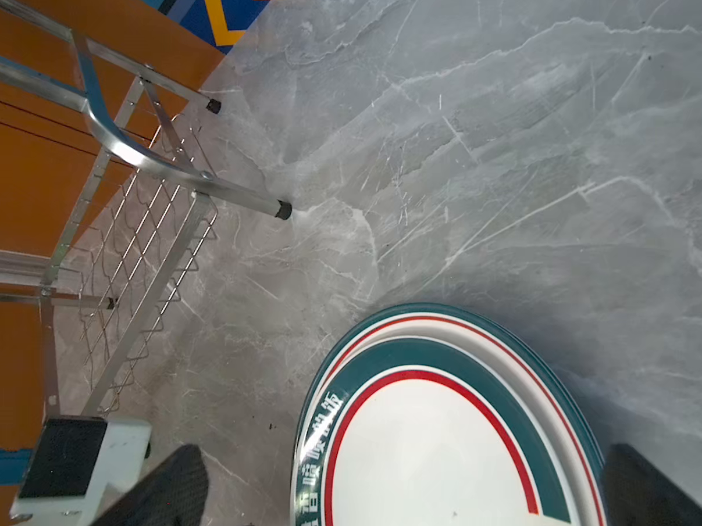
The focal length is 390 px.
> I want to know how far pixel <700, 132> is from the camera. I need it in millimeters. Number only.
166
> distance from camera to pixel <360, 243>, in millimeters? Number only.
314
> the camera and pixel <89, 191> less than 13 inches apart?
no
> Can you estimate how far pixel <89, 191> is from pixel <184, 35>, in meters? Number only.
0.224
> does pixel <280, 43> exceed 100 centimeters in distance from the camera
no
